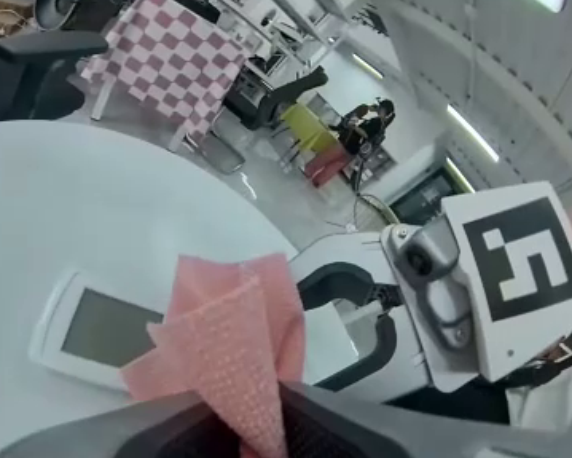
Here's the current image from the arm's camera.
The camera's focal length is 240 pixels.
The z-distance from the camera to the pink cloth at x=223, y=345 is 7.0 centimeters.
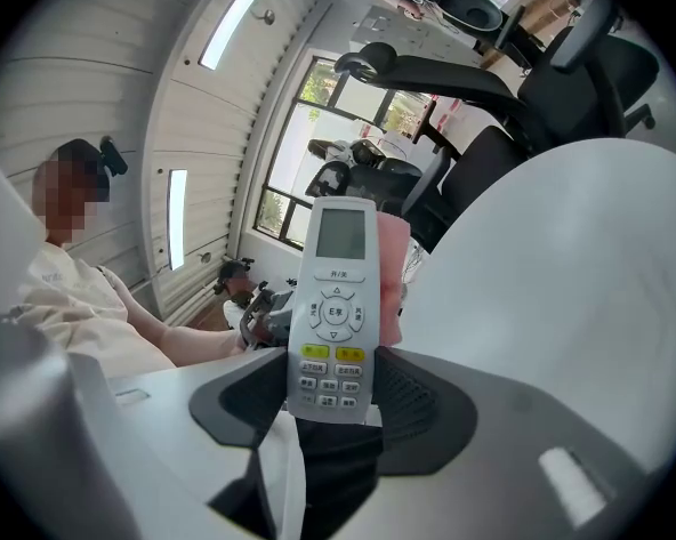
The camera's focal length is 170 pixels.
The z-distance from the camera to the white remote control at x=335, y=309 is 9.5 centimeters.
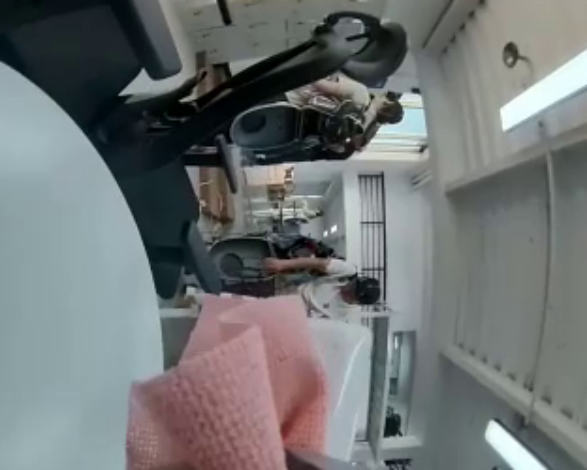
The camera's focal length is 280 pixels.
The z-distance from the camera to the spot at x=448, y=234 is 335.6 centimeters.
